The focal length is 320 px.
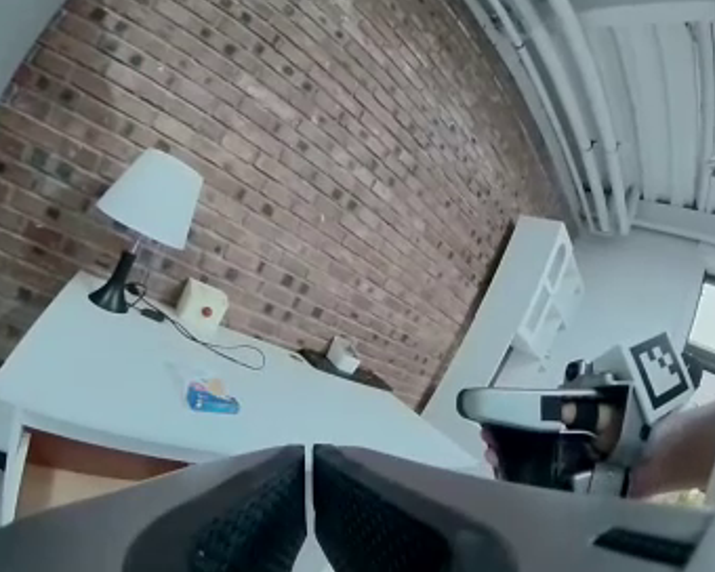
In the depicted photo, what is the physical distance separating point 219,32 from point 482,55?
4.415ft

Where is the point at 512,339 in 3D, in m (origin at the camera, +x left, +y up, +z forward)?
(-0.814, -0.276, 1.618)

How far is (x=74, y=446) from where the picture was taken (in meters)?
0.35

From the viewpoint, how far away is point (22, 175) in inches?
20.14

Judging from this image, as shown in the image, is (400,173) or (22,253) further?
(400,173)

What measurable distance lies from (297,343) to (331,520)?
1.12 metres

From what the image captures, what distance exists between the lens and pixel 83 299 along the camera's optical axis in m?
0.53

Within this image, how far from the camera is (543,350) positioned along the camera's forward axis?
2.04 meters

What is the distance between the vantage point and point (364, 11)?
0.98 m

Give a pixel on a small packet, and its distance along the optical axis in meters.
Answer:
(211,394), 0.481 meters

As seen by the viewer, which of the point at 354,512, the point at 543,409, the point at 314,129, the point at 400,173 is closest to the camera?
the point at 354,512

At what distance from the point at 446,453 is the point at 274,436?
25.44 inches

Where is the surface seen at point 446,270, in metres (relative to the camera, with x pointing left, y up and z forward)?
(-0.456, 0.080, 1.622)

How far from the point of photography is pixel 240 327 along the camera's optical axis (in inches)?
40.19

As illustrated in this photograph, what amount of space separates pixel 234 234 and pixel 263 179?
7.76 inches

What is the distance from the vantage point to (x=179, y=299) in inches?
34.03

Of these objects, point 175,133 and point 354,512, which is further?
point 175,133

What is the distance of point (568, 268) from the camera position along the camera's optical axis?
1.94 m
